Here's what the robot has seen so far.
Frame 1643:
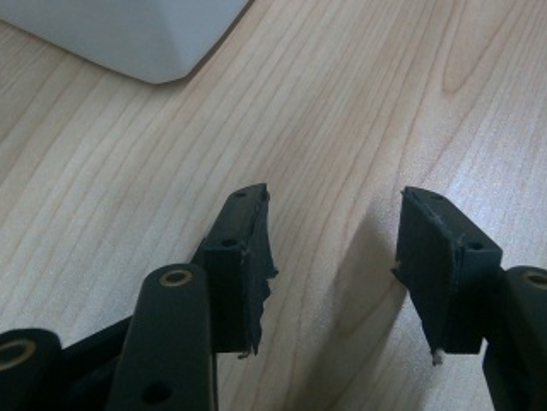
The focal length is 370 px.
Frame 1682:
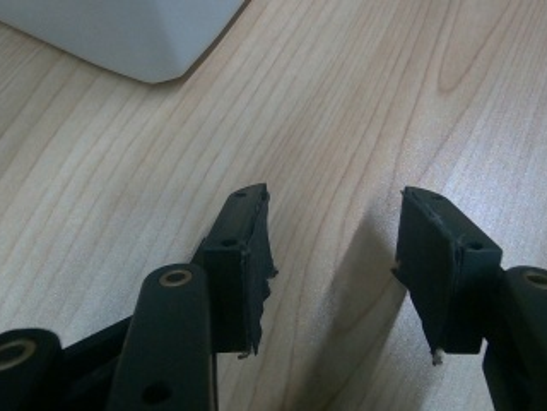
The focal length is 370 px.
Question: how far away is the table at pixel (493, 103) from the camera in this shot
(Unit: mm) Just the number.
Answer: 125

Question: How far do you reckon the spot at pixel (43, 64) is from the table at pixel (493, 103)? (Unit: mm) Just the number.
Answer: 157

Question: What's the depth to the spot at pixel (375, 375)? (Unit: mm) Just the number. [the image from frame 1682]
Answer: 98

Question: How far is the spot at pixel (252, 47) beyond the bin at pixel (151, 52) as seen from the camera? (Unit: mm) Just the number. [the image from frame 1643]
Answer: 25

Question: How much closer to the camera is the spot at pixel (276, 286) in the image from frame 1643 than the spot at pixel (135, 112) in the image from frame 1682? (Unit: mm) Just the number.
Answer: 20

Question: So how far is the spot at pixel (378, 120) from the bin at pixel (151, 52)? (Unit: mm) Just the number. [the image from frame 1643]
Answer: 74

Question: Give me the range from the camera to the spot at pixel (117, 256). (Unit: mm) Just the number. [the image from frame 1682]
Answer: 110

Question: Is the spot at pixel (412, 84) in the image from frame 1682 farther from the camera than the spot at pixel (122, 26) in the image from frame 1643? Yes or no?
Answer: Yes.

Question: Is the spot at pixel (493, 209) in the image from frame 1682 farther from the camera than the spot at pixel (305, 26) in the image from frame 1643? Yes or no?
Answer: No.

